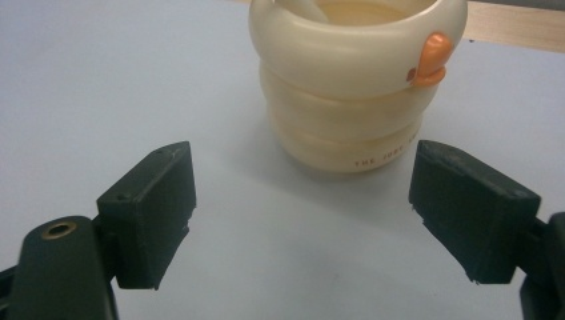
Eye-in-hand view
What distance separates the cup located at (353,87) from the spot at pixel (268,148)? About 0.098 m, straight-line.
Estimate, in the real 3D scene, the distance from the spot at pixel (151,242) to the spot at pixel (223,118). ~0.168 m
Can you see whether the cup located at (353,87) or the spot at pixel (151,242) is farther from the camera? The cup located at (353,87) is further.
